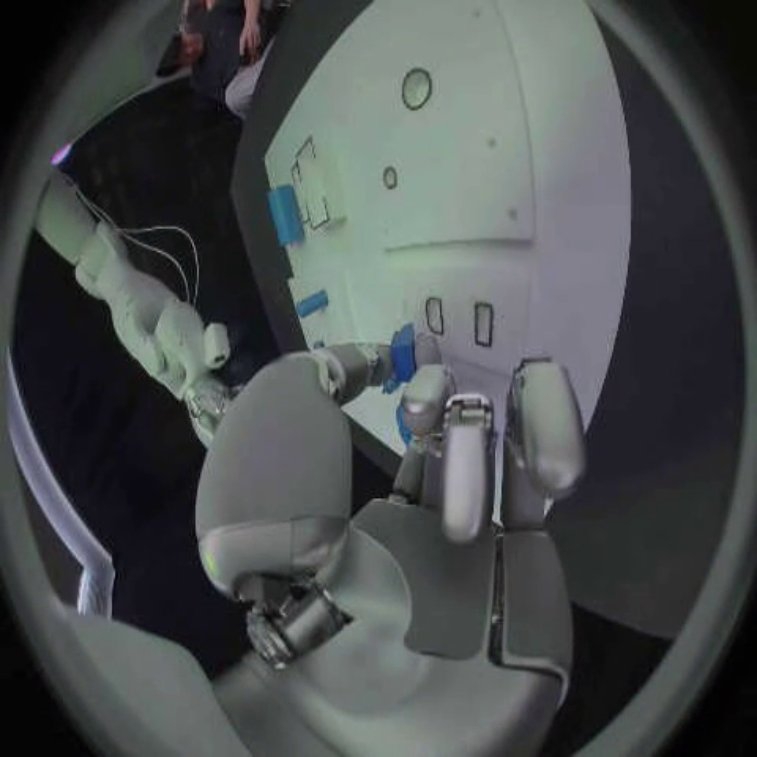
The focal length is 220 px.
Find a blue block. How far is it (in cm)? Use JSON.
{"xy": [283, 201], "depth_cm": 22.4}
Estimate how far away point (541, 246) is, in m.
0.09
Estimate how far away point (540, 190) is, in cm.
7.4
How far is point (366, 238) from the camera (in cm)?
17.9
